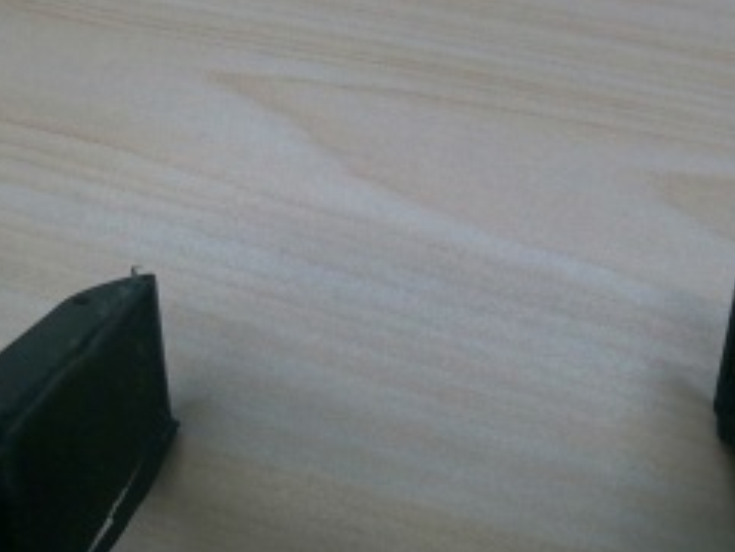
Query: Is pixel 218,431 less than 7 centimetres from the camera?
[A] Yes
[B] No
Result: B
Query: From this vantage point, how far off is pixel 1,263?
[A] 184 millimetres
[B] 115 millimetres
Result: B
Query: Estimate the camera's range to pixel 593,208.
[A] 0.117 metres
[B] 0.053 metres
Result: A
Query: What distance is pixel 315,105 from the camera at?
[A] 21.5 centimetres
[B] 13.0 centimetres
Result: B
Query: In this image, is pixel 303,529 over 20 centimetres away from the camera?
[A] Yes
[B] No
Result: B
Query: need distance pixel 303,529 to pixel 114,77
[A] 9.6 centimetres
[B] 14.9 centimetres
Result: A
